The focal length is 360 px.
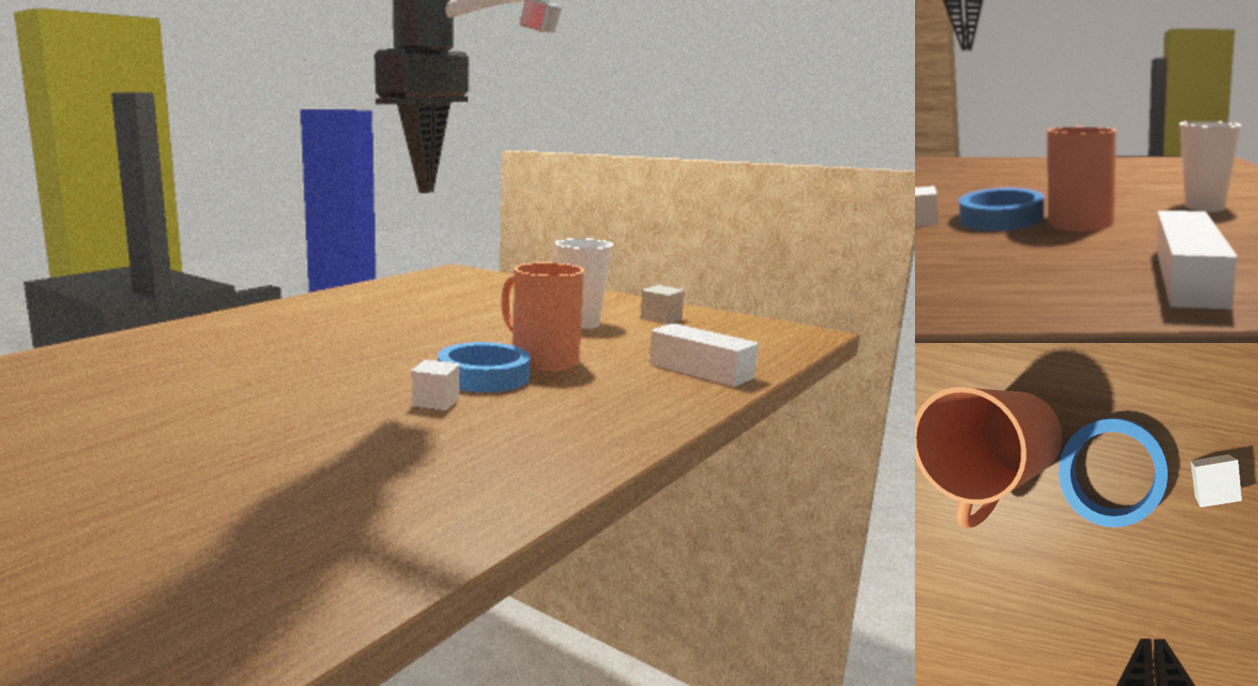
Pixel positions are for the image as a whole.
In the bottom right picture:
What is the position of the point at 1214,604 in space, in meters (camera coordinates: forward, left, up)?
(0.365, -0.135, -0.095)

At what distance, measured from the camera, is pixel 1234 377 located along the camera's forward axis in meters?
0.298

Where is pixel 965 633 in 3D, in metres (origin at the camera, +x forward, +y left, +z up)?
(0.424, 0.134, -0.134)

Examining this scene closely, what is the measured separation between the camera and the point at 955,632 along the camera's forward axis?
0.425 metres

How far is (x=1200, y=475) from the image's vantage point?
293mm

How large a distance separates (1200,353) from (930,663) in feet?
1.451

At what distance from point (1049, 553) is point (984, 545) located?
6.8cm

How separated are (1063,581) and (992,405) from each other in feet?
0.610

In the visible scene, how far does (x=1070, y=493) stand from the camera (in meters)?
0.329

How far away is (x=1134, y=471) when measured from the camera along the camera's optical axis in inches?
13.29

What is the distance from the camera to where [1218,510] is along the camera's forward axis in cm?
33.5

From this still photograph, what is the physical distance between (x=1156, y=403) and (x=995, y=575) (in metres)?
0.241

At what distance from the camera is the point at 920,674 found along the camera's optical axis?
1.481 ft

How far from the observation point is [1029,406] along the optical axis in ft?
0.916
